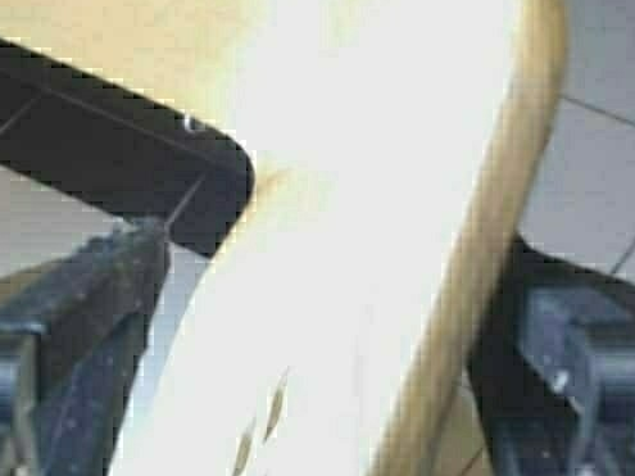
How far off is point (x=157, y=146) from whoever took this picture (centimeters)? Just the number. 114.0
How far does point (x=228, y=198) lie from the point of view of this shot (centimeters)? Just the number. 116.0
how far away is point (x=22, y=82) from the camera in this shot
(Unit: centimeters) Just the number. 112.9
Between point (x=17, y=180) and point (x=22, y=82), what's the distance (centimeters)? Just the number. 16.0
